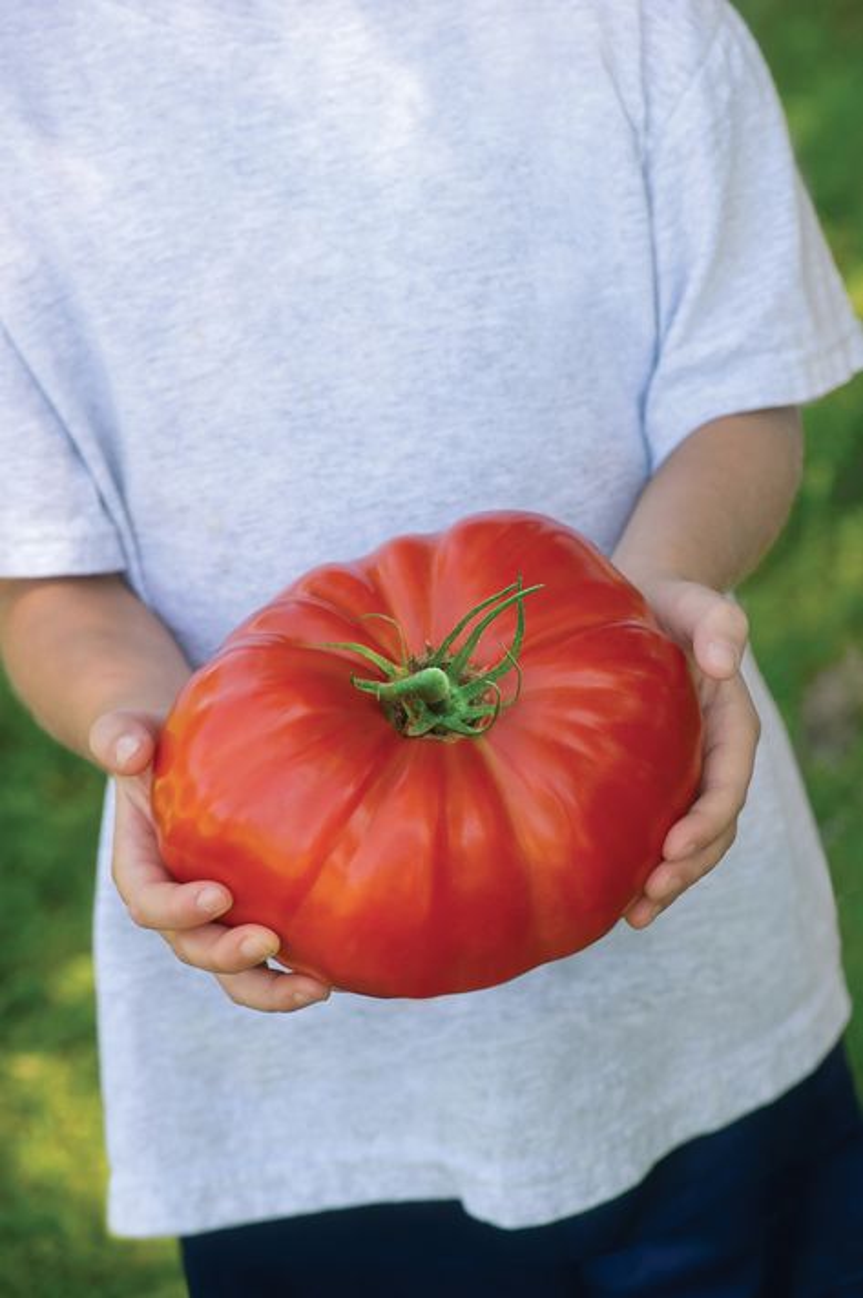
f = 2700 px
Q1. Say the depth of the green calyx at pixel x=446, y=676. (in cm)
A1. About 68.4 cm.

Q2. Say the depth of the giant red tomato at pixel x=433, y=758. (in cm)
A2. About 68.9 cm.

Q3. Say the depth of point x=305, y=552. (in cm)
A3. About 85.4 cm.

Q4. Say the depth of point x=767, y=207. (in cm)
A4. About 86.9 cm.

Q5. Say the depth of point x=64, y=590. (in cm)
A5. About 86.0 cm.

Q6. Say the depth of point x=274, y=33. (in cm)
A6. About 82.9 cm.

